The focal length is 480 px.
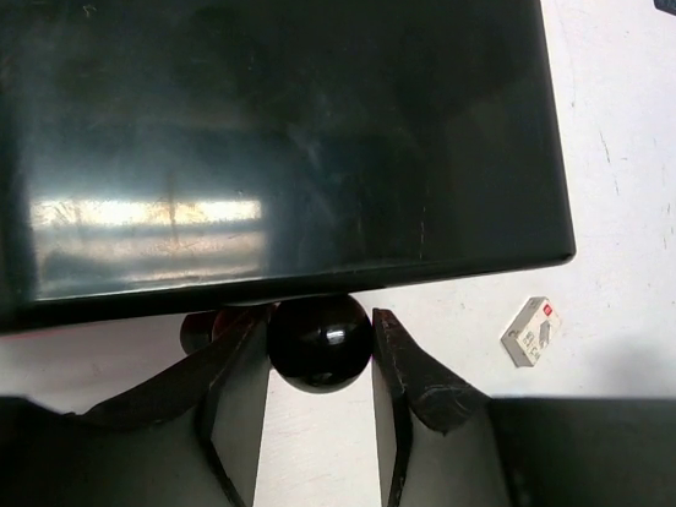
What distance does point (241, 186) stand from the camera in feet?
0.329

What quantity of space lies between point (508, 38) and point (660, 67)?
23.23 inches

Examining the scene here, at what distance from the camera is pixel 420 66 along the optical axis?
0.128m

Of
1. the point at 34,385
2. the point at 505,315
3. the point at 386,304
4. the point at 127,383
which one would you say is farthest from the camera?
the point at 505,315

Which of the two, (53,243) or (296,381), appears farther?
(296,381)

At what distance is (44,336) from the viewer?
23.4 cm

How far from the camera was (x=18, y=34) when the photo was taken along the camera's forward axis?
8.4cm

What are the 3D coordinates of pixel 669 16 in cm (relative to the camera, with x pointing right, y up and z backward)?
(43.1, 30.8, -62.6)

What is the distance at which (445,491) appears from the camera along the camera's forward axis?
5.6 cm

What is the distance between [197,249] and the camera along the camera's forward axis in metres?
0.095

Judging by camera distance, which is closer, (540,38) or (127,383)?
(540,38)

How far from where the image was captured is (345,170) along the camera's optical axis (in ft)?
0.371

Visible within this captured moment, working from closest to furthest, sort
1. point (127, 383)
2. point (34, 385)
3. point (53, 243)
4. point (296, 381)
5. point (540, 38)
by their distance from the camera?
point (53, 243), point (296, 381), point (540, 38), point (34, 385), point (127, 383)

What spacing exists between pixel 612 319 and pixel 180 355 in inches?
16.55

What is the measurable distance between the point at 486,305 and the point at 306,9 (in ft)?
1.050

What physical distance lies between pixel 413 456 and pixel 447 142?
0.088 metres

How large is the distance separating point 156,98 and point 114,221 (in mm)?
26

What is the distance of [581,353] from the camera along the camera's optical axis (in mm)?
443

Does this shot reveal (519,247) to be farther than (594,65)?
No

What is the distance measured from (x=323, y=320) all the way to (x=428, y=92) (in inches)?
2.65

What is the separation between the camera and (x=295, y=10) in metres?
0.112

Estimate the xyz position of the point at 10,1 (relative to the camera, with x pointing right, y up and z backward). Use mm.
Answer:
(-57, 44, -84)

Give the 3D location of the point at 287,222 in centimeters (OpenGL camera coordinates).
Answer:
(-1.1, 0.7, -10.4)
